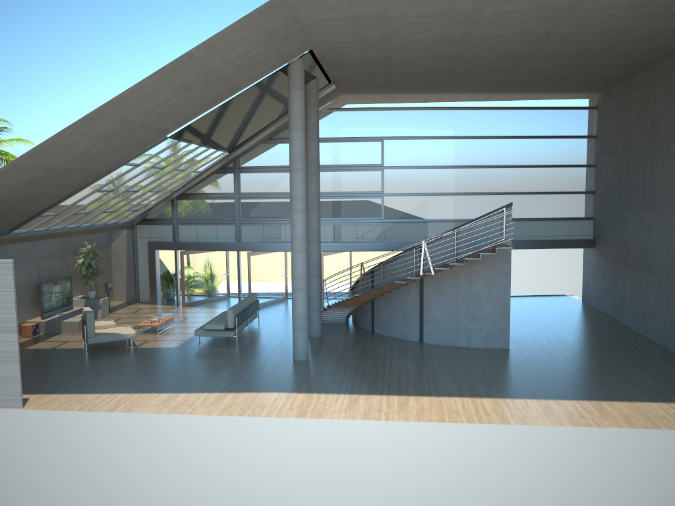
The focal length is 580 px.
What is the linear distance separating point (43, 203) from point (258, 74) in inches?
229

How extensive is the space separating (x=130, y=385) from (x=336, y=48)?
8.50m

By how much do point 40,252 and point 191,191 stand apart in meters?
5.29

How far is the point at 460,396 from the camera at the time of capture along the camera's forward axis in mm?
11181

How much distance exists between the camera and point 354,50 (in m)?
13.3

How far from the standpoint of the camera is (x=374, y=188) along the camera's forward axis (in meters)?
19.5

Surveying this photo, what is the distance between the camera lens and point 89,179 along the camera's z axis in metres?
13.6

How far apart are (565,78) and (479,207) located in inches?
192

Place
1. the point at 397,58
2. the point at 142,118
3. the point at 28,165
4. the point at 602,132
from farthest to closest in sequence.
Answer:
1. the point at 602,132
2. the point at 397,58
3. the point at 142,118
4. the point at 28,165

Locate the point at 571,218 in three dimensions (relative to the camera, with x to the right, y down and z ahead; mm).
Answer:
(7940, -1176, 19862)

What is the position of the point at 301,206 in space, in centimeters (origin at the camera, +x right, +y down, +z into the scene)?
(-82, -107, 1341)

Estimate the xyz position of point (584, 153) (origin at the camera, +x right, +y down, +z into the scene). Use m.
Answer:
(8.35, -3.38, 19.78)

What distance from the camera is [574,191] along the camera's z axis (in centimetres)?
1979

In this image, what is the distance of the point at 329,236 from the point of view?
1977cm

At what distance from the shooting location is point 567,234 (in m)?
20.0

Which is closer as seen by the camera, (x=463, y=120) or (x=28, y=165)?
(x=28, y=165)

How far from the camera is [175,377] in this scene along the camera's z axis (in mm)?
12558

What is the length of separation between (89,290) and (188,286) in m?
3.32

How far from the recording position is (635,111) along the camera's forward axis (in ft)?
53.9

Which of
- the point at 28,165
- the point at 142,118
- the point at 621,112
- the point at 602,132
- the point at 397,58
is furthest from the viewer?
the point at 602,132

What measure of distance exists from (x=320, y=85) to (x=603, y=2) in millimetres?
8083

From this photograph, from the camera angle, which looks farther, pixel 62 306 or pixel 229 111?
pixel 62 306
